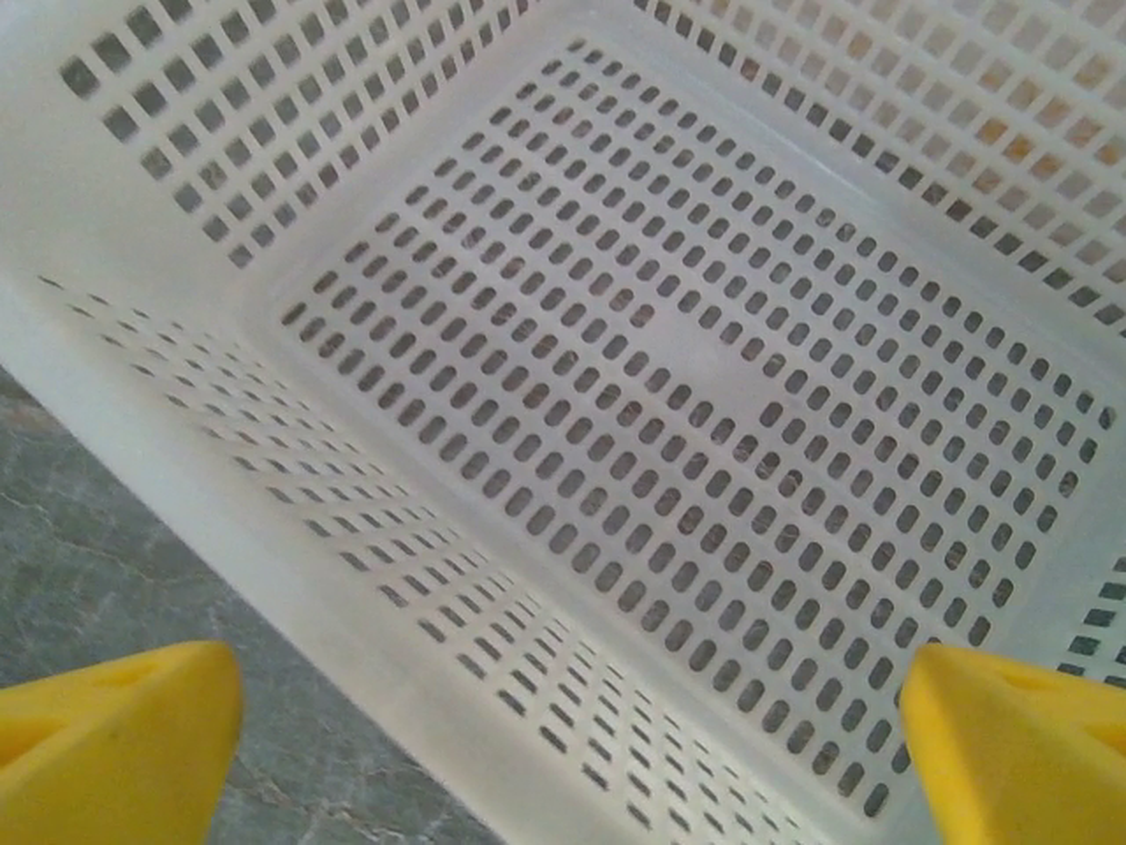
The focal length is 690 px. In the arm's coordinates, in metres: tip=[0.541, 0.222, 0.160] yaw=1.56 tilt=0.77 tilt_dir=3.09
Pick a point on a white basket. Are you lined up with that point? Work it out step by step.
White basket: pixel (623, 370)
Where the gripper would land if it went straight down: (559, 663)
Error right in the image ~ 0.024 m
Error up in the image ~ 0.095 m
Image right, in the arm's axes = (cos(yaw), sin(yaw)) = (cos(1.56), sin(1.56)) = (0.011, 1.000)
Image up, in the arm's axes = (-sin(yaw), cos(yaw)) = (-1.000, 0.011)
Move = error right * image right + error up * image up = 0.024 * (0.011, 1.000) + 0.095 * (-1.000, 0.011) = (-0.095, 0.025) m
Target = tip + move = (0.541, 0.222) + (-0.095, 0.025) = (0.446, 0.247) m
Distance to move = sqrt((-0.095)**2 + 0.025**2) = 0.098 m
Lined up (within 0.02 m)? 0.098 >= 0.02, so no
